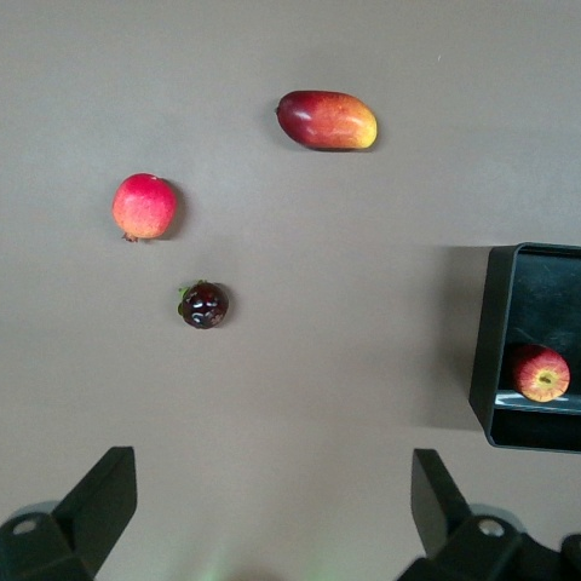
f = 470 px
Distance, the apple at x=541, y=373 to the box at x=490, y=351 in centimetres? Roughly is fine. Just the number.
Answer: 7
How wide should I open the fingers to get around the apple in centimetres? Roughly is fine. Just the number.
Answer: 7
